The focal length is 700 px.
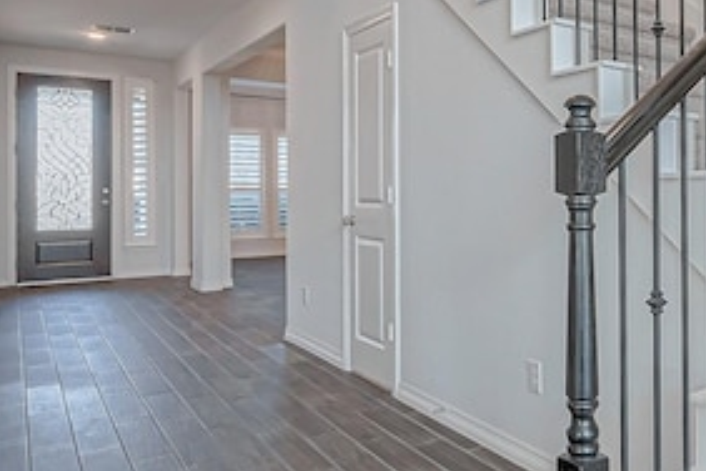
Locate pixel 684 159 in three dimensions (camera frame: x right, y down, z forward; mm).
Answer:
(770, -173, 1506)

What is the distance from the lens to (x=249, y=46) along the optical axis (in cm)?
599

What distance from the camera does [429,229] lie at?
339 centimetres

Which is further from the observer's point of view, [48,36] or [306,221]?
[48,36]

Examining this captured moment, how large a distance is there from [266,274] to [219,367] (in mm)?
4223

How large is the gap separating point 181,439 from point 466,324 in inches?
51.7

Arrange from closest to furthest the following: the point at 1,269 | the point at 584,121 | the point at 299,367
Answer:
the point at 584,121, the point at 299,367, the point at 1,269

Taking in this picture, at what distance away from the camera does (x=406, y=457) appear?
2981mm

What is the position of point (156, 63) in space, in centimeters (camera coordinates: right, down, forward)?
(-218, -205, 878)

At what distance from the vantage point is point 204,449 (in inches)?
129

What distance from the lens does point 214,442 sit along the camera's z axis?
3.34m

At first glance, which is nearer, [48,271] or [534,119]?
[534,119]

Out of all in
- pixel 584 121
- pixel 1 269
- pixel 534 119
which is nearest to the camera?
pixel 584 121

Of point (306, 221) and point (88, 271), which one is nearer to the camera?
point (306, 221)

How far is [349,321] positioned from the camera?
4.24 metres

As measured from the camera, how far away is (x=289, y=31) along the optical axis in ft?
16.6

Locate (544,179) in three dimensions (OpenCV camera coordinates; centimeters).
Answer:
(74, -21, 260)

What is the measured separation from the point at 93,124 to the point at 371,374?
5849 millimetres

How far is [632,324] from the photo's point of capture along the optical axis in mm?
2277

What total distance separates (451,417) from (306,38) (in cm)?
270

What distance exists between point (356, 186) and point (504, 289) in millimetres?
1481

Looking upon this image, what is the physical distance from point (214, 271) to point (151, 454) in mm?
4437

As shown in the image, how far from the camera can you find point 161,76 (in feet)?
28.9
